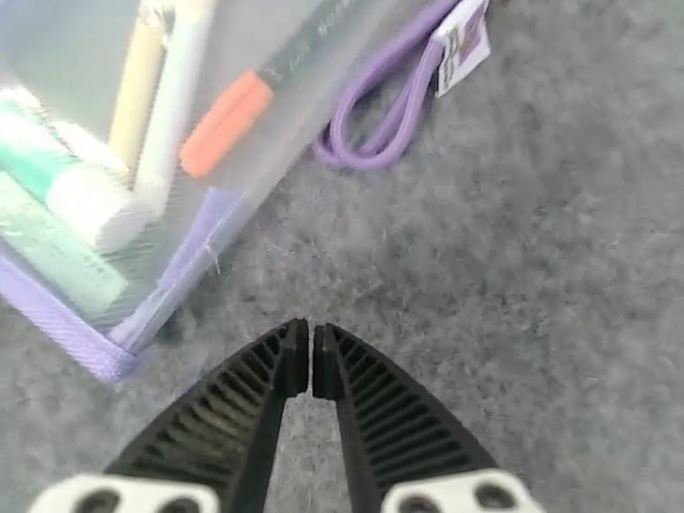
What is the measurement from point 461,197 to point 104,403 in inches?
5.72

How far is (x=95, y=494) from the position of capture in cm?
7.0

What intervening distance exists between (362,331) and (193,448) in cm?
9.4

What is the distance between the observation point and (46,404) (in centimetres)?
16.0

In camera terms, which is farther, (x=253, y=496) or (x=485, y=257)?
(x=485, y=257)

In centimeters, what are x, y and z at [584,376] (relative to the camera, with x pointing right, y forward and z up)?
(8.3, 17.4, -4.3)

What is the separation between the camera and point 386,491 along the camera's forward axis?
78mm

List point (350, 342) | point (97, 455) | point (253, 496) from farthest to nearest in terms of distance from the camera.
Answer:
point (97, 455)
point (350, 342)
point (253, 496)

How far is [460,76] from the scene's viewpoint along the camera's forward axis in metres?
0.194

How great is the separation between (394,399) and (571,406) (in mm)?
101

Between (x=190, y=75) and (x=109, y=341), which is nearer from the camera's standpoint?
(x=109, y=341)

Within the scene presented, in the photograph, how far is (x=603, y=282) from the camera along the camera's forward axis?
18.1 cm

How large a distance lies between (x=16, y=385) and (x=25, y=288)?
3.5 centimetres

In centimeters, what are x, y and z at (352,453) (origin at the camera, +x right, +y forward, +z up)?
(0.0, 9.1, -3.7)

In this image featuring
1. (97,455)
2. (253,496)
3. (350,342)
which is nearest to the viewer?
(253,496)

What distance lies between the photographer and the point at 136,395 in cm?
16.2

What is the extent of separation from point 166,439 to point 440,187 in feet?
0.435

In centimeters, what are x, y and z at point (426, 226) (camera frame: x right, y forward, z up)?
(2.8, 18.1, 1.2)

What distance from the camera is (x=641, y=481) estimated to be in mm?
169

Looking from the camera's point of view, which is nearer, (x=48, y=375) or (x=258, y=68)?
(x=48, y=375)

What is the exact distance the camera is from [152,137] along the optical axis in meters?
0.177

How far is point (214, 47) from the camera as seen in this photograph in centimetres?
18.9

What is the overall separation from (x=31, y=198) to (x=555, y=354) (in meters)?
0.193
